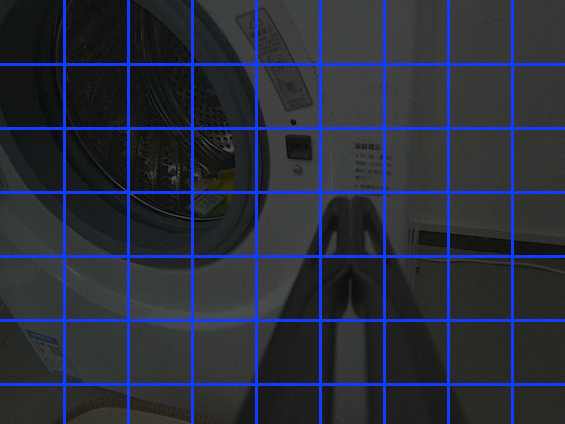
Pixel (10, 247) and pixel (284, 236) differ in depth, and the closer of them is pixel (284, 236).
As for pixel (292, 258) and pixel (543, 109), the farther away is pixel (543, 109).
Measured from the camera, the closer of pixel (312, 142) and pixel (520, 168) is pixel (312, 142).
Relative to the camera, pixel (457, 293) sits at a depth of 757 mm.
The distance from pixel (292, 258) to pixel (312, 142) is 132 mm.
